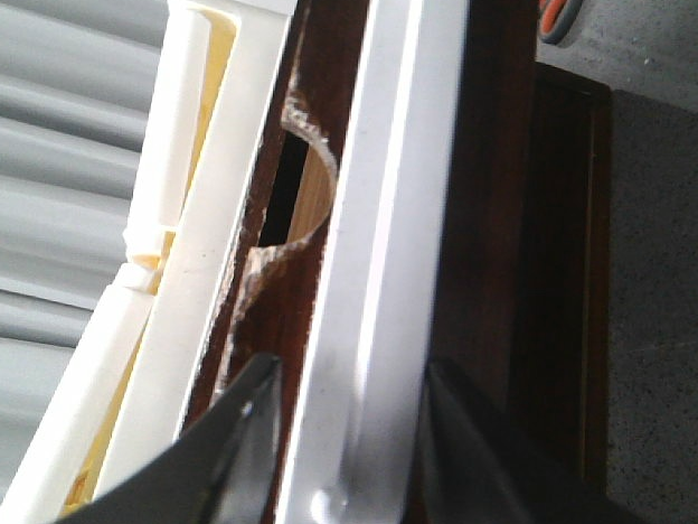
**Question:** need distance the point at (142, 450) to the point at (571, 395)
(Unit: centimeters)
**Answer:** A string stretched from the point at (142, 450) to the point at (571, 395) would measure 21.2 centimeters.

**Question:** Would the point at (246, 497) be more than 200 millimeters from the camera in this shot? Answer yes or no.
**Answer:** No

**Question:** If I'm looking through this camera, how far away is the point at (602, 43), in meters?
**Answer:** The distance between the lens and the point at (602, 43) is 0.380 meters.

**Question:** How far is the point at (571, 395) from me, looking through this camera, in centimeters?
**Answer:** Looking through the camera, the point at (571, 395) is about 29.3 centimeters away.

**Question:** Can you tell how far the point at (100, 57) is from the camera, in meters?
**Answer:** The z-distance from the camera to the point at (100, 57) is 0.903 meters.

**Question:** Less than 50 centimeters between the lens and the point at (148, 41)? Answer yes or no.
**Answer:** No

